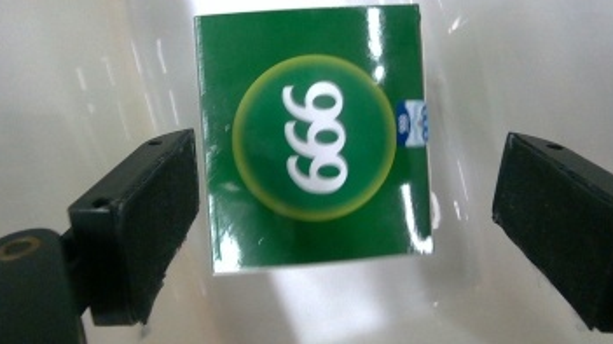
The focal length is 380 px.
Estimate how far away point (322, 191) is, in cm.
12.7
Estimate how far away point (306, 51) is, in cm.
12.6
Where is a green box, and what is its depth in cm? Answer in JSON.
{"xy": [315, 110], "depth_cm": 12.6}
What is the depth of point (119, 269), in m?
0.067
